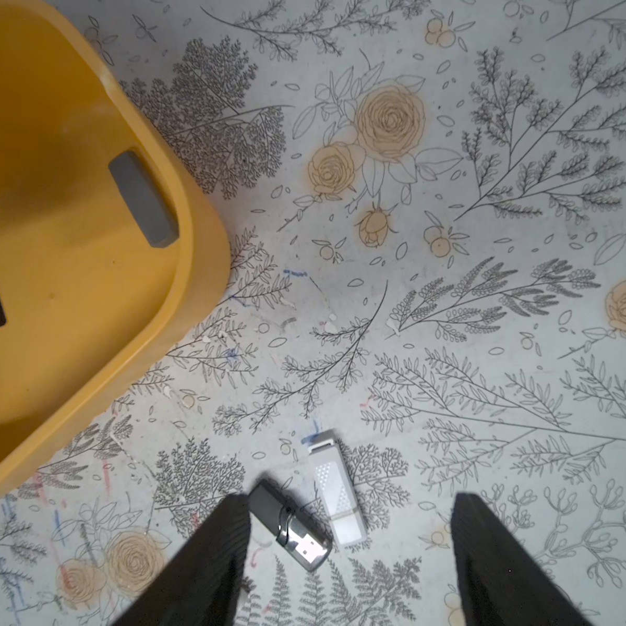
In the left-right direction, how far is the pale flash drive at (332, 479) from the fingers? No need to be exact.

Left by 1 centimetre

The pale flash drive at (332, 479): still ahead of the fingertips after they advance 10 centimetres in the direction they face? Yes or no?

No

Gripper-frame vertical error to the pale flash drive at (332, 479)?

Down by 7.6 centimetres

